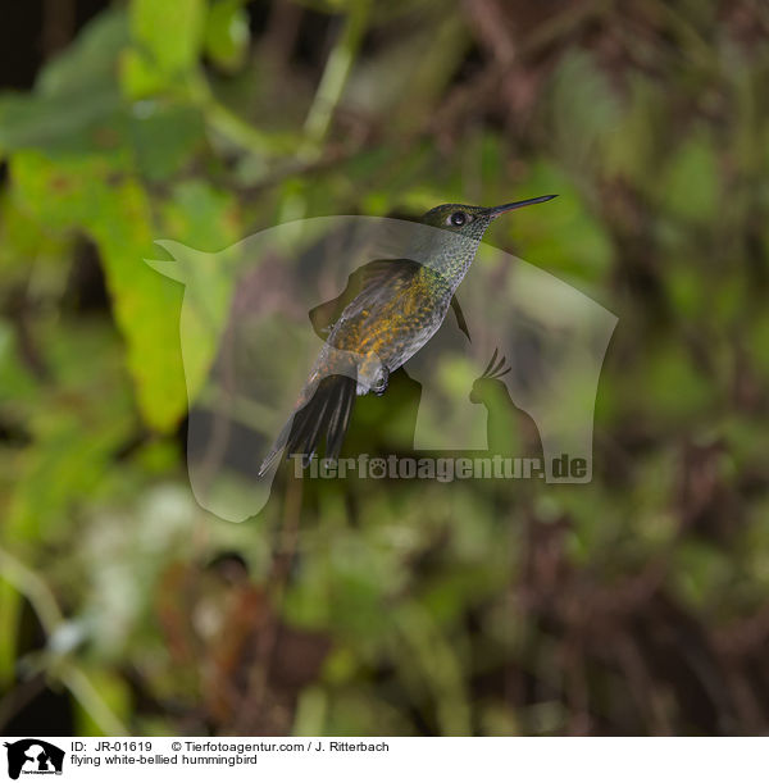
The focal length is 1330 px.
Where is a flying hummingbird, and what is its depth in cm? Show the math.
Location: (385, 326)
Opposite edges: (262, 474), (551, 195)
Apparent span = √((551 - 262)² + (474 - 195)²) = 402 px
True span ≈ 9.2 cm
Distance from the camera = focal length × true span / apparent span = 1330 × 9.2 / 402 = 30.4 cm
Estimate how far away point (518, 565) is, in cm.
44.1
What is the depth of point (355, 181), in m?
0.407
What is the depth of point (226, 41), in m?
0.426
